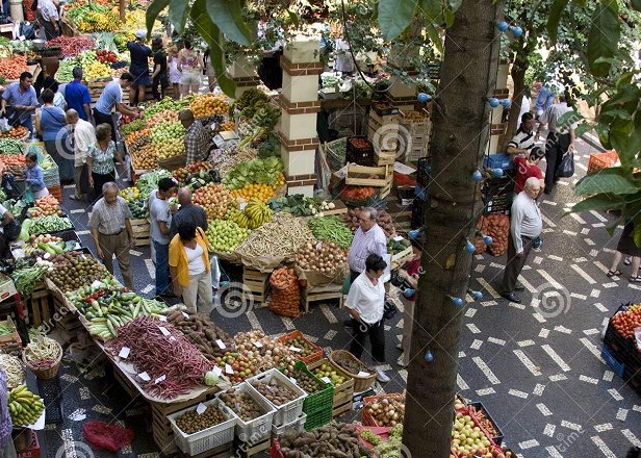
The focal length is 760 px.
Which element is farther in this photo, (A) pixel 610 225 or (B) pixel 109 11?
(B) pixel 109 11

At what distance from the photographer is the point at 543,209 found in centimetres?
1174

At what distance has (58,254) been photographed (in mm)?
8401

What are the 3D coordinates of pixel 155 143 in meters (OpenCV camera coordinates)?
(-2.58, -1.34, 11.85)

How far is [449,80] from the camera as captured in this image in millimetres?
3324

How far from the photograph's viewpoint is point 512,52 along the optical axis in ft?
31.4

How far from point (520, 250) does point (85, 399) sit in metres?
5.26

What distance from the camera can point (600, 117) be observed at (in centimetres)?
246

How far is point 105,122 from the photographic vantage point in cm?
1252

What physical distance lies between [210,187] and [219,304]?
186 cm

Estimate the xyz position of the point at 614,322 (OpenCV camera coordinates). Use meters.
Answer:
(3.20, 1.01, 8.28)

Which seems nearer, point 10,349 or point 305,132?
point 10,349

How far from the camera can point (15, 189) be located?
10.1 meters

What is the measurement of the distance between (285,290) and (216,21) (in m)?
7.29

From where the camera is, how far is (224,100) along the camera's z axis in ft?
41.0

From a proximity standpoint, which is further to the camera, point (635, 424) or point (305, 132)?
point (305, 132)

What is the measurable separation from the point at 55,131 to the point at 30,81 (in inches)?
62.1

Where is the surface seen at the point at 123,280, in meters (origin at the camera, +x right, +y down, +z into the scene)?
(-2.41, 0.63, 9.24)

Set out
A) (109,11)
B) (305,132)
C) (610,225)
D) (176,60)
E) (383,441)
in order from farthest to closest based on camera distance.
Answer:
(109,11) → (176,60) → (305,132) → (383,441) → (610,225)

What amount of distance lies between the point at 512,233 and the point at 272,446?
4378mm

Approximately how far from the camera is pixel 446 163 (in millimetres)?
3494

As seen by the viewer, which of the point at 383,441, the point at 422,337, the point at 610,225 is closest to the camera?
the point at 610,225

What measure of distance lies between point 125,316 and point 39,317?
1510 millimetres
